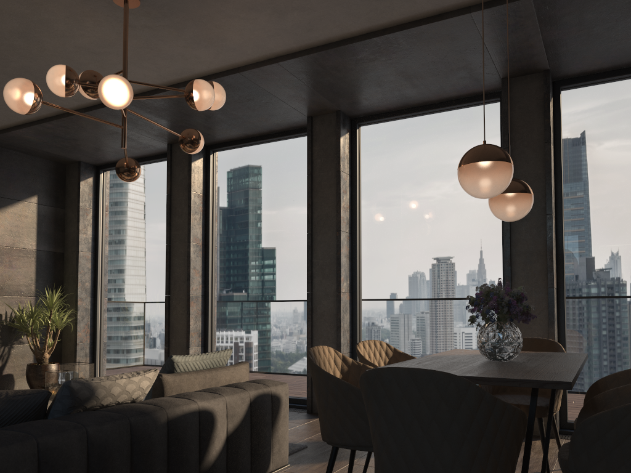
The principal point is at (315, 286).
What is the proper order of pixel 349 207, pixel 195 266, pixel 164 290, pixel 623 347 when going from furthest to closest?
pixel 164 290
pixel 195 266
pixel 349 207
pixel 623 347

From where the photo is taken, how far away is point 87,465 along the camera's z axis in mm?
2050

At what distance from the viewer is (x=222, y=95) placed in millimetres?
3706

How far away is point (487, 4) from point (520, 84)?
1201 millimetres

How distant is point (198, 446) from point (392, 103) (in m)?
3.87

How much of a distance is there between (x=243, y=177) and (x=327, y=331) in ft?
7.06

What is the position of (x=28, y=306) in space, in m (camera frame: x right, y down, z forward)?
(-3.62, 0.25, 6.88)

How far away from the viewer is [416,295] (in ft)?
17.2

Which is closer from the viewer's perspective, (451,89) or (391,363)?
(391,363)

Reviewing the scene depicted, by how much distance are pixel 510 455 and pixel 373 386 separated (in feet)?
1.62

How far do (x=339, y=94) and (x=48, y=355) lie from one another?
4.65 m

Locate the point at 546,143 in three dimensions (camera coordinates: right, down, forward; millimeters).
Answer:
(1895, -1171, 4468)

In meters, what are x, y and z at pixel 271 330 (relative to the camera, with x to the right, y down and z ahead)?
(-0.49, 0.49, 6.02)

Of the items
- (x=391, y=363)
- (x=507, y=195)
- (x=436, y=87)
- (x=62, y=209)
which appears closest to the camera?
(x=507, y=195)

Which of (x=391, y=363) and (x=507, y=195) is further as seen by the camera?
(x=391, y=363)

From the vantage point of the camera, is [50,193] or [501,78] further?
[50,193]

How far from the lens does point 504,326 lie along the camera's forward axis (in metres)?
2.62

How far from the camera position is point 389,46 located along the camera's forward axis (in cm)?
410

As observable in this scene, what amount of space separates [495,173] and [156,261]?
5363 mm

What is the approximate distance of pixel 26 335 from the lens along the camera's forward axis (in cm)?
668

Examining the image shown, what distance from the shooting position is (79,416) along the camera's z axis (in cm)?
215

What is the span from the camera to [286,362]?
19.4 feet

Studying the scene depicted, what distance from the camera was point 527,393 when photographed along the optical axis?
3.58 meters
